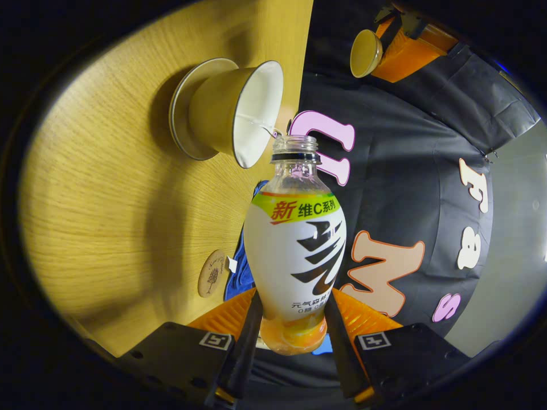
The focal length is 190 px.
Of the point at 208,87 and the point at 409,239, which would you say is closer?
the point at 208,87

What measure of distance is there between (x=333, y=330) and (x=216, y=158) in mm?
201

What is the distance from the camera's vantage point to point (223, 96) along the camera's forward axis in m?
0.08

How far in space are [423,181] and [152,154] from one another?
0.81 meters

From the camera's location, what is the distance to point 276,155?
96mm

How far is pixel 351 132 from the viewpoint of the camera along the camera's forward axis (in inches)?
25.69

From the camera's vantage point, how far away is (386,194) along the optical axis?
599mm

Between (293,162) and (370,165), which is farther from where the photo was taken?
(370,165)

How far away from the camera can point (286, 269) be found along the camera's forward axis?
83 mm

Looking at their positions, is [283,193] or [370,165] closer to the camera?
[283,193]

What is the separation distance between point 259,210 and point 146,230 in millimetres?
96

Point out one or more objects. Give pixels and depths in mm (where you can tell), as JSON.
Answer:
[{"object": "water bottle", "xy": [294, 250]}, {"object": "teacup", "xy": [232, 111], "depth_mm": 78}]

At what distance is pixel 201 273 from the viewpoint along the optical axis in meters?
0.22

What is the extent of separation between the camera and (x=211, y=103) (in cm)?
8.4

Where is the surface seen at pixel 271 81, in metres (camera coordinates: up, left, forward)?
(0.112, 0.006, 0.117)

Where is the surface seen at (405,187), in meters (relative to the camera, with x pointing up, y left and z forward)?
(0.081, -0.507, 0.575)

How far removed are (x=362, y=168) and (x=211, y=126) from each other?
26.27 inches

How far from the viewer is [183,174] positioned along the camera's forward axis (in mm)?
144
